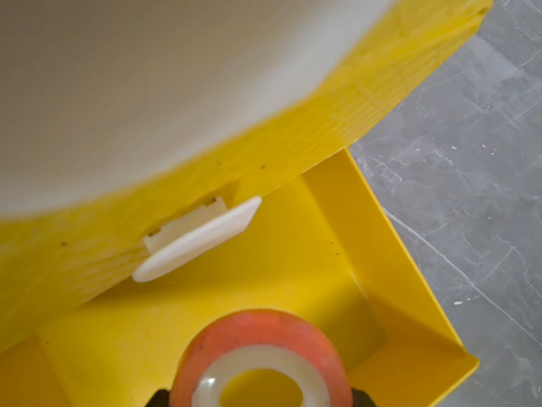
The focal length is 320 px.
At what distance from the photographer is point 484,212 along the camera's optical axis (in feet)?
0.85

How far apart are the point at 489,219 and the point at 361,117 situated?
0.20m

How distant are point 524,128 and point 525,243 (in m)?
0.10

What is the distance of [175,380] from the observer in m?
0.09

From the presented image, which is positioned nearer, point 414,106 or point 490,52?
point 414,106

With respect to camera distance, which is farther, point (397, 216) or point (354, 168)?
point (397, 216)

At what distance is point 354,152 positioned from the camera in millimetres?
246

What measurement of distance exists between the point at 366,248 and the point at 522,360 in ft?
0.51

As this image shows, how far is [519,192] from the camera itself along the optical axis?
273mm

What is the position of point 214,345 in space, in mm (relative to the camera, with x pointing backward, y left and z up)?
(-85, 16, -36)

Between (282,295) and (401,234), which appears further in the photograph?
(401,234)

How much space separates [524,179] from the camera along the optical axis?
0.28 meters

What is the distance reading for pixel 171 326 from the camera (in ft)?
0.60

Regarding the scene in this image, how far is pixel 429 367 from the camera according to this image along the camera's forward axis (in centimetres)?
17.0

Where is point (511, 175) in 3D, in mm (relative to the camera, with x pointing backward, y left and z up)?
(-276, -197, 21)

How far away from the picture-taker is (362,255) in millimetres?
202

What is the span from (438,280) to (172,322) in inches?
7.38

